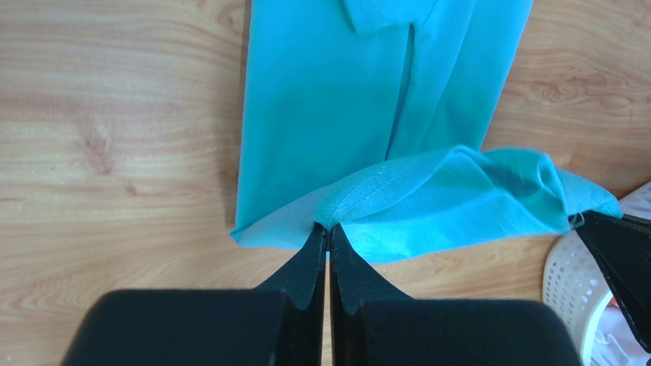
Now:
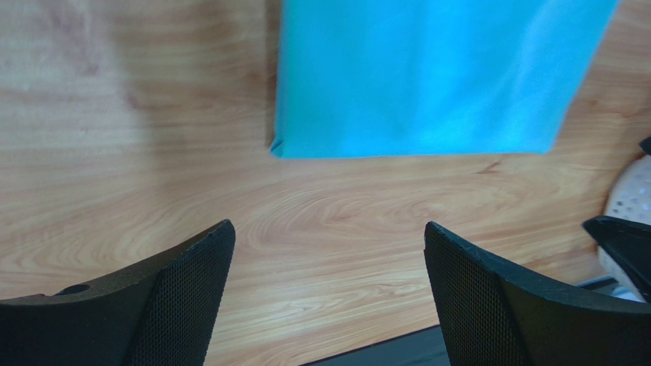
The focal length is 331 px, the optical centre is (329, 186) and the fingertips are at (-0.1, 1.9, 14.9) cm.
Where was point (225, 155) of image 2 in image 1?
[197, 227]
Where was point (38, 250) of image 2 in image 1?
[50, 294]
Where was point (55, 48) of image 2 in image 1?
[85, 159]
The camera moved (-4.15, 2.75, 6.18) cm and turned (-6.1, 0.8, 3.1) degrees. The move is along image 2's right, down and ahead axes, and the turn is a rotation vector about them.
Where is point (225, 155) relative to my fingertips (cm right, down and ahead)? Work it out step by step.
Match in image 1: (197, 227)
Lens distortion: small
With the camera's turn undone = (197, 227) rotated by (6.1, -0.8, -3.1) degrees = (194, 199)
Disparity in y = 199 - 155 = 44 px
Pixels from centre = 199 - 186 = 13 px
Depth = (focal length * move down - pixels from centre * move ahead) / disparity = (331 * 2.75 - 13 * 6.18) / 44 = (910.25 - 80.34) / 44 = 829.91 / 44 = 18.9 cm
Right of the camera = (x - centre x) * depth / focal length = (225 - 329) * 18.9 / 331 = -5.9 cm
Down from the camera = (y - centre y) * depth / focal length = (155 - 186) * 18.9 / 331 = -1.8 cm
From the fingertips = (right, down, depth) - fingertips = (-5.9, -1.8, 18.9) - (-0.1, 1.9, 14.9) = (-5.8, -3.7, 4.0) cm
Between the fingers? no
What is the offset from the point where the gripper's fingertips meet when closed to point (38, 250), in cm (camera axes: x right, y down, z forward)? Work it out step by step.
Match in image 1: (50, 294)
Lens distortion: small
With the camera's turn undone = (50, 294) rotated by (6.1, -0.8, -3.1) degrees = (56, 272)
Disparity in y = 272 - 250 = 22 px
Pixels from centre = 272 - 186 = 86 px
Depth = (focal length * move down - pixels from centre * move ahead) / disparity = (331 * 2.75 - 86 * 6.18) / 22 = (910.25 - 531.48) / 22 = 378.77 / 22 = 17.2 cm
Right of the camera ~ -15.4 cm
Down from the camera ~ 3.4 cm
From the fingertips = (right, down, depth) - fingertips = (-15.4, 3.4, 17.2) - (-0.1, 1.9, 14.9) = (-15.3, 1.5, 2.3) cm
Between the fingers? no
